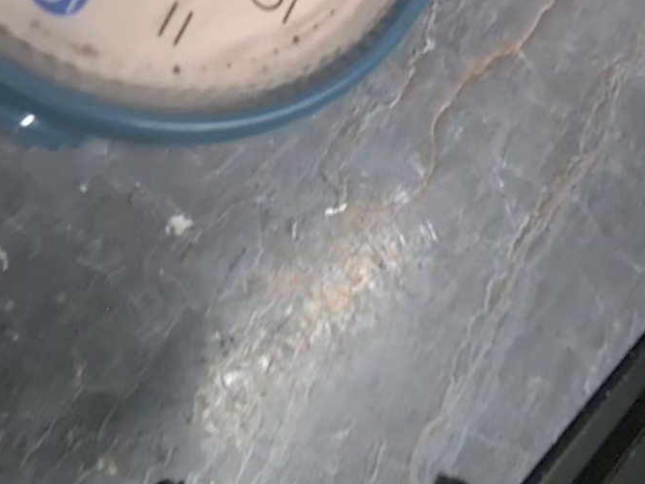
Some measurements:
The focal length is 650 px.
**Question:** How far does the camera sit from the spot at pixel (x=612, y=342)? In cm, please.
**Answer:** about 20.7 centimeters

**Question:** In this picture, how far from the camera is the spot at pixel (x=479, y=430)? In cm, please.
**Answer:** about 18.8 centimeters

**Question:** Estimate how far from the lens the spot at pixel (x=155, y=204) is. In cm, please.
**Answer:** about 14.7 centimeters

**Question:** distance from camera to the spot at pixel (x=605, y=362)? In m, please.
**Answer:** about 0.207 meters

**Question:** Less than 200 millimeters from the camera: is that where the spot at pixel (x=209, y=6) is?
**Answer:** yes

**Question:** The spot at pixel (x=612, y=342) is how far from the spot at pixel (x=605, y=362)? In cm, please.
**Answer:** about 0.6 centimeters

